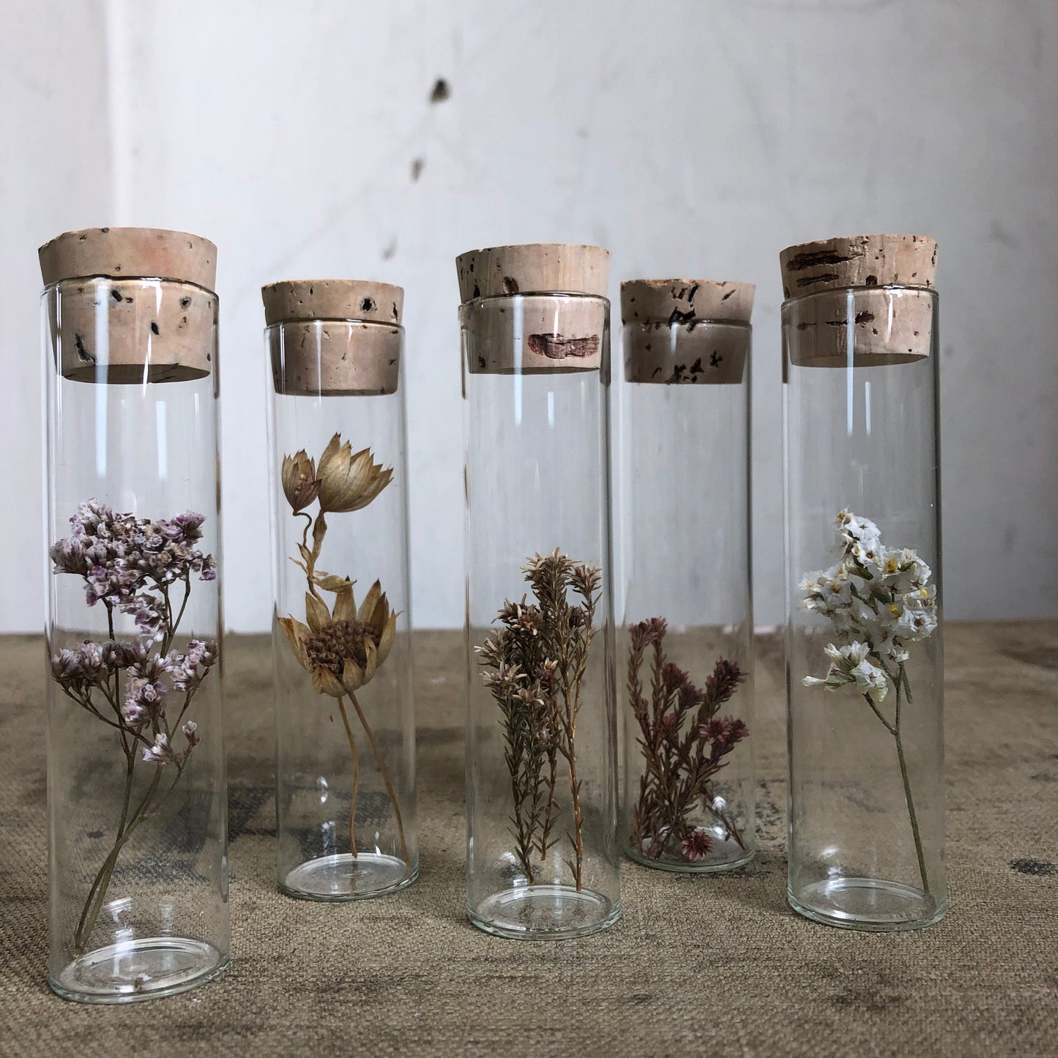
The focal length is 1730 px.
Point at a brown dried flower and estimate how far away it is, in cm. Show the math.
Position in the image: (343, 639)
Endpoints: (306, 670), (387, 602)
Apparent span = √((387 - 306)² + (670 - 602)²) = 106 px
Real span ≈ 2.1 cm
Depth = focal length × real span / apparent span = 1730 × 2.1 / 106 = 34.3 cm
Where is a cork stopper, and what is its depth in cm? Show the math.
Position in the image: (130, 304)
Endpoints: (43, 280), (215, 327)
Apparent span = √((215 - 43)² + (327 - 280)²) = 178 px
Real span ≈ 3.0 cm
Depth = focal length × real span / apparent span = 1730 × 3.0 / 178 = 29.2 cm
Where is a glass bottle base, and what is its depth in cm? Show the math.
Position in the image: (139, 970)
Endpoints: (50, 983), (225, 958)
Apparent span = √((225 - 50)² + (983 - 958)²) = 177 px
Real span ≈ 3.0 cm
Depth = focal length × real span / apparent span = 1730 × 3.0 / 177 = 29.3 cm
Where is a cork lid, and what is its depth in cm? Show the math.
Position in the image: (129, 255)
Endpoints: (38, 253), (216, 257)
Apparent span = √((216 - 38)² + (257 - 253)²) = 178 px
Real span ≈ 3.0 cm
Depth = focal length × real span / apparent span = 1730 × 3.0 / 178 = 29.2 cm
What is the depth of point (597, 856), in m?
0.321
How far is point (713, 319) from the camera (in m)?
0.359
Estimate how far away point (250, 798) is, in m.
0.405
